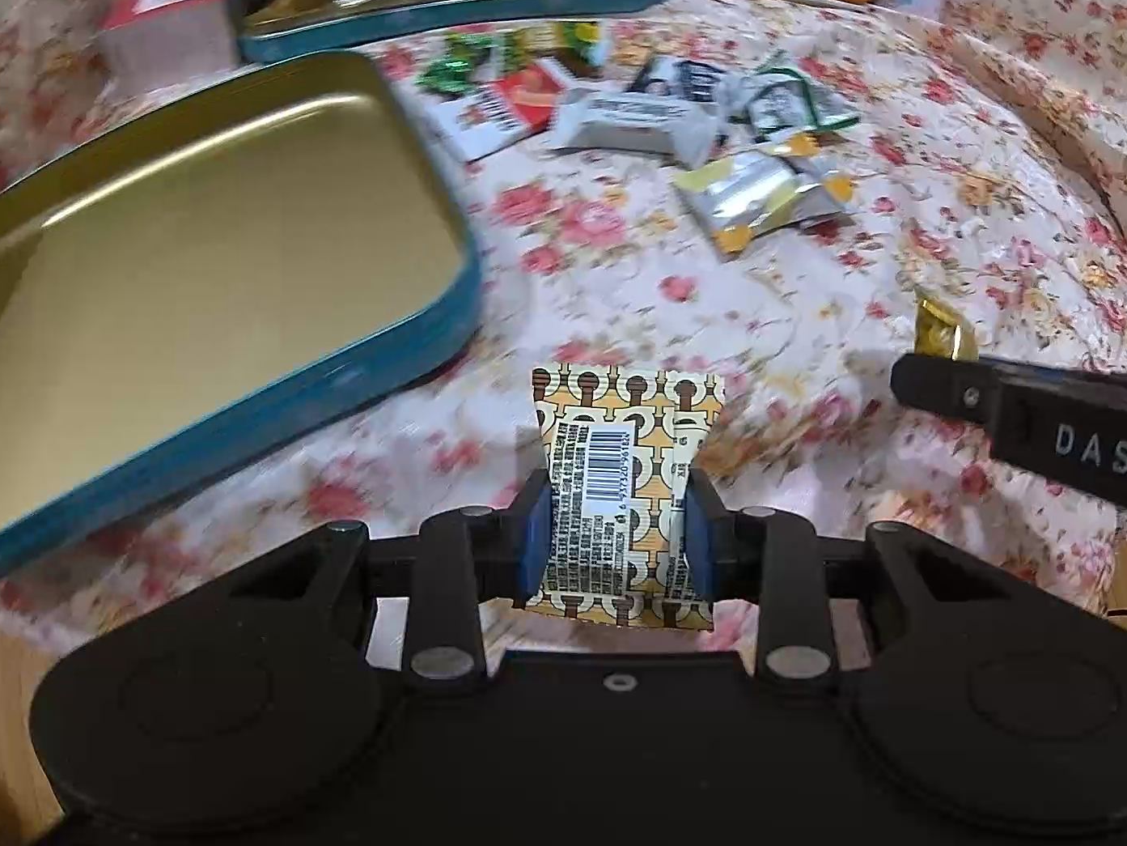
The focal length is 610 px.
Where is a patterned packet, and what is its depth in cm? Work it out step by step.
Pixel: (623, 435)
Edge pixels: (615, 623), (629, 369)
Span in the image = √((629 - 615)² + (623 - 369)²) = 254 px
Real span ≈ 6.5 cm
Depth = focal length · real span / span in the image = 610 · 6.5 / 254 = 15.6 cm
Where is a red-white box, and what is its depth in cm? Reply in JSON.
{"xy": [169, 30], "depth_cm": 26.9}
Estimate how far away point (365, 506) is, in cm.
19.2
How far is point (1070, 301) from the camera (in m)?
0.275
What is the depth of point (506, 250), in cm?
24.9
